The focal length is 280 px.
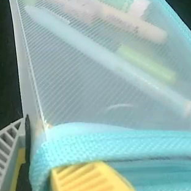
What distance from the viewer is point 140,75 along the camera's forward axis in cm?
22.3

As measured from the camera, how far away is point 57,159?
0.342 feet

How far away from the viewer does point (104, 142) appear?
4.52 inches

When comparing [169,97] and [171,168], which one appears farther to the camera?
[169,97]

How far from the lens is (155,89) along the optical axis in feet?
0.714

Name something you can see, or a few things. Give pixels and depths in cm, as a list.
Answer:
- stationery [114, 11]: 26.2 cm

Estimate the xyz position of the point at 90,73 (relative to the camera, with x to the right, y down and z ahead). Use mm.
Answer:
(-3, -16, 207)

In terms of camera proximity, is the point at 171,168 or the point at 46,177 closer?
the point at 46,177

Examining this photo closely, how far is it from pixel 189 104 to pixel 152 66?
42 millimetres

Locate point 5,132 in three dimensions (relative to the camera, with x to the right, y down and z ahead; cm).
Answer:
(-4.0, 1.7, 12.1)

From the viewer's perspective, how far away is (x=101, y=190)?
0.091 metres

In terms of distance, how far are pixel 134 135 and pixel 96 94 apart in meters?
0.073

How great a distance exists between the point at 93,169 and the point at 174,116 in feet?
0.383

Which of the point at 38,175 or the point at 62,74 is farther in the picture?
the point at 62,74

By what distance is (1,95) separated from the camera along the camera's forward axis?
0.231 metres

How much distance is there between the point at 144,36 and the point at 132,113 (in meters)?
0.090

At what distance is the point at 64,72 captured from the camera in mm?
197

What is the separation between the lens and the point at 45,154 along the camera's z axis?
10.6 cm
